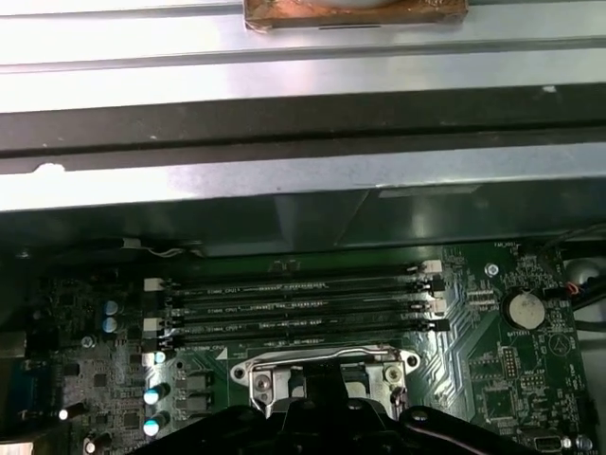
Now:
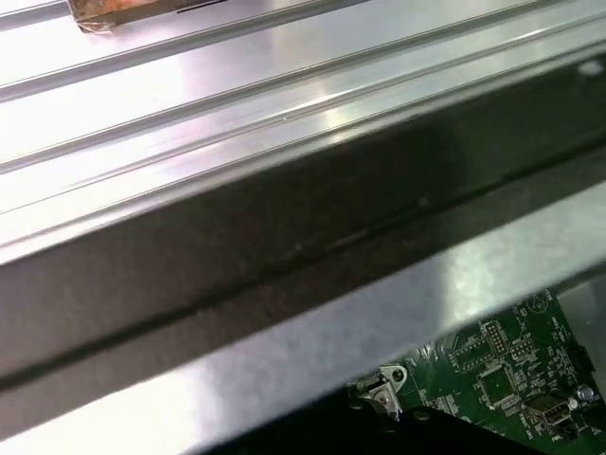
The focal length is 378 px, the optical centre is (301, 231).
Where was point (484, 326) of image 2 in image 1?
[502, 348]
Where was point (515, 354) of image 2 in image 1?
[524, 383]
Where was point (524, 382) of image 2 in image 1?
[525, 410]
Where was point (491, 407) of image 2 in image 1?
[488, 420]
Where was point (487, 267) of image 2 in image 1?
[467, 167]
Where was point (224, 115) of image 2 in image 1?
hidden
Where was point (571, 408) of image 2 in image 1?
[563, 445]
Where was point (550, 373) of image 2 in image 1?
[554, 413]
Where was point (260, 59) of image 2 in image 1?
[374, 79]
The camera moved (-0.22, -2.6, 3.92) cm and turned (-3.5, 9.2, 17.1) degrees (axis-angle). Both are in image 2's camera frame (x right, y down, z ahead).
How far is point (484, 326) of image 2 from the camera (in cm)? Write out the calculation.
Same point in image 1: (502, 348)
Lens distortion: small
Corrected for the turn = (502, 348) rotated by (3.5, -9.2, -17.1) degrees = (448, 266)
Disparity in y = 266 - 326 = -60 px
Pixels from centre = 266 - 231 = 35 px
Depth = (focal length * move down - pixels from centre * move ahead) / disparity = (378 * (-2.6) - 35 * 3.92) / (-60) = (-982.8 - 137.2) / (-60) = -1120 / (-60) = 18.7 cm
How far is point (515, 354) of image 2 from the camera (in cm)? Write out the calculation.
Same point in image 1: (524, 383)
Lens distortion: small
Corrected for the turn = (524, 383) rotated by (3.5, -9.2, -17.1) degrees = (474, 290)
Disparity in y = 290 - 354 = -64 px
Pixels from centre = 290 - 231 = 59 px
Depth = (focal length * move down - pixels from centre * move ahead) / disparity = (378 * (-2.6) - 59 * 3.92) / (-64) = (-982.8 - 231.28) / (-64) = -1214.08 / (-64) = 19.0 cm
